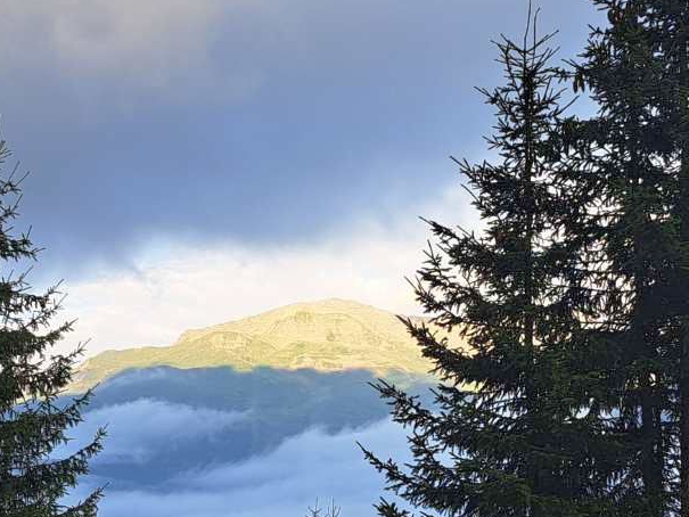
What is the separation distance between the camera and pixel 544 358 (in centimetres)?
1213

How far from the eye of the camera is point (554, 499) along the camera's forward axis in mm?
11458

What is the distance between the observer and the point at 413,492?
43.8ft

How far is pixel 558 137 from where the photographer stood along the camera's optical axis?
45.1 ft

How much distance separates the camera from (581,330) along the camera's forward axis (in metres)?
12.6

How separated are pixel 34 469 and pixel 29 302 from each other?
262 cm

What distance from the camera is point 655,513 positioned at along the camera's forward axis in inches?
460

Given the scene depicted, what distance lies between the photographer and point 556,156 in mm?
13895

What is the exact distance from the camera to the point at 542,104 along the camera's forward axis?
16.1 metres

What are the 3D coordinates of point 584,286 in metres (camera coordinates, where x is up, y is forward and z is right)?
(-0.39, 13.42, 3.14)

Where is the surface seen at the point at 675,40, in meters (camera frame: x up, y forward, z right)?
(2.68, 13.12, 4.14)

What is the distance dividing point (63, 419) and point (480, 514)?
643cm

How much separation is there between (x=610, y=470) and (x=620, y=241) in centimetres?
279

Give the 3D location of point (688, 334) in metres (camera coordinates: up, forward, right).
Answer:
(-0.89, 11.80, 3.97)

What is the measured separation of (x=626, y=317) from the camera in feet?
42.1
